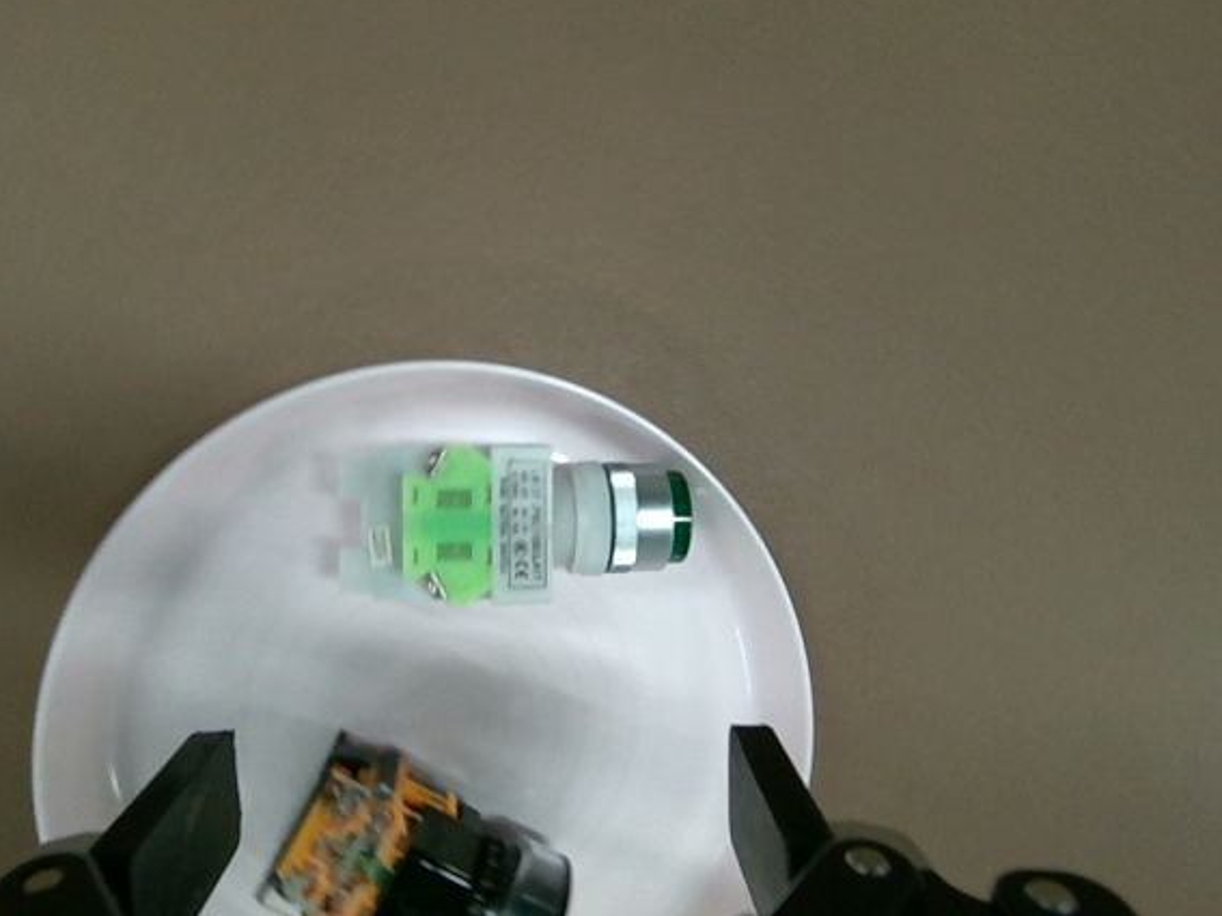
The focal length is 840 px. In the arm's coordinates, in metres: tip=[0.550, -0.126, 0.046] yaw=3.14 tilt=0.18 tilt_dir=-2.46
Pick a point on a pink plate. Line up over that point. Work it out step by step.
Pink plate: at (231, 565)
Where the gripper would land: (465, 671)
Gap right in the image ≈ -0.056 m
Gap up in the image ≈ 0.030 m
Image right, in the arm's axes = (cos(yaw), sin(yaw)) = (cos(3.14), sin(3.14)) = (-1.000, 0.002)
Image up, in the arm's axes = (-sin(yaw), cos(yaw)) = (-0.002, -1.000)
Move = gap right × image right + gap up × image up = -0.056 × (-1.000, 0.002) + 0.030 × (-0.002, -1.000) = (0.056, -0.030) m
New position = tip + move = (0.550, -0.126) + (0.056, -0.030) = (0.606, -0.156) m
Length of the move = √(0.056² + (-0.030)²) = 0.064 m
Lined up before the move (within 0.02 m)? 0.064 ≥ 0.02, so no
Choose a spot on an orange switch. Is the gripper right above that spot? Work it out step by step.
Orange switch: at (410, 863)
Where the gripper would land: (465, 671)
Gap right in the image ≈ -0.014 m
Gap up in the image ≈ -0.037 m
Image right, in the arm's axes = (cos(yaw), sin(yaw)) = (cos(3.14), sin(3.14)) = (-1.000, 0.002)
Image up, in the arm's axes = (-sin(yaw), cos(yaw)) = (-0.002, -1.000)
Move = gap right × image right + gap up × image up = -0.014 × (-1.000, 0.002) + (-0.037) × (-0.002, -1.000) = (0.014, 0.037) m
New position = tip + move = (0.550, -0.126) + (0.014, 0.037) = (0.564, -0.089) m
Length of the move = √(0.014² + 0.037²) = 0.040 m
Lined up (within 0.02 m)? 0.040 ≥ 0.02, so no
